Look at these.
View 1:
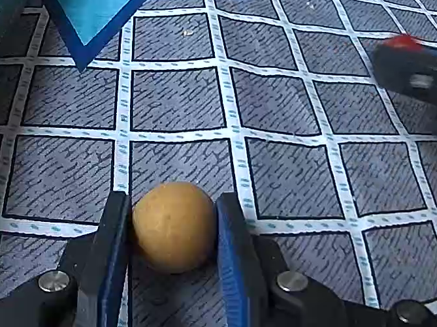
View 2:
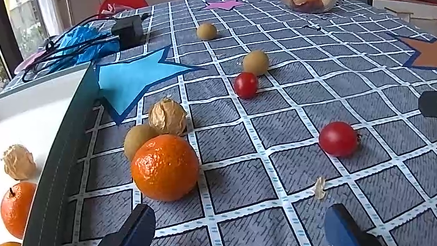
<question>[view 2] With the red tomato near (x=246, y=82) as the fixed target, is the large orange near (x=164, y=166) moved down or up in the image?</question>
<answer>up</answer>
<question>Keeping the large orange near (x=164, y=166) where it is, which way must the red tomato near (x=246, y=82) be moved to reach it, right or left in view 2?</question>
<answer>left</answer>
